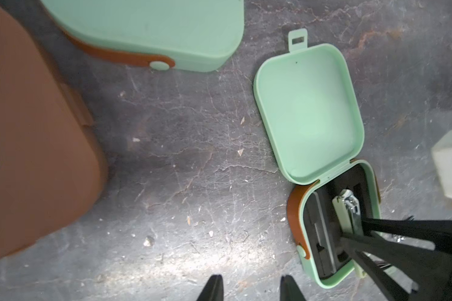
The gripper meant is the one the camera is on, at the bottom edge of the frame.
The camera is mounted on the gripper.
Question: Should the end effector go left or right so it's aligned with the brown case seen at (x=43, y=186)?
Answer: left

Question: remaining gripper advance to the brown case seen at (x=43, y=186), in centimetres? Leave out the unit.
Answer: 2.2

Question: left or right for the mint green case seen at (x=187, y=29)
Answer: left

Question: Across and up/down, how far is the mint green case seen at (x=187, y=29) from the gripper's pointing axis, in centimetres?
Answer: 3.6 left, 10.5 up

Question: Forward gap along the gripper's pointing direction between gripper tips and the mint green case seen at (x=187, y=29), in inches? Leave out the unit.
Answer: 3.2

